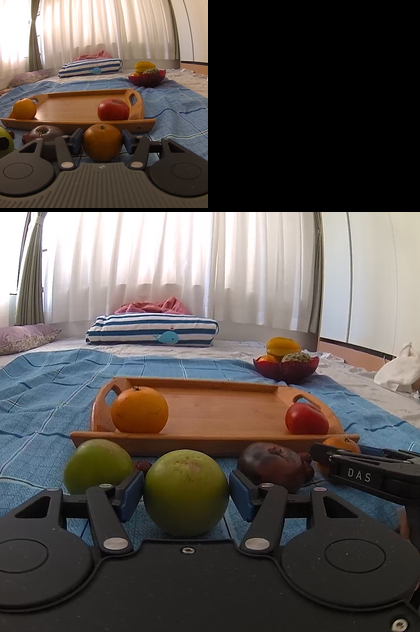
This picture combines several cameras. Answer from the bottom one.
Need depth of the large orange located at (x=139, y=410) from the camera. [centimeters]
25.4 centimetres
Give an estimate of the distance between the red tomato located at (x=306, y=419) and the large orange located at (x=139, y=410). [centimeters]
20.9 centimetres
gripper aperture needed for the large orange located at (x=139, y=410)? [centimeters]
6.5 centimetres
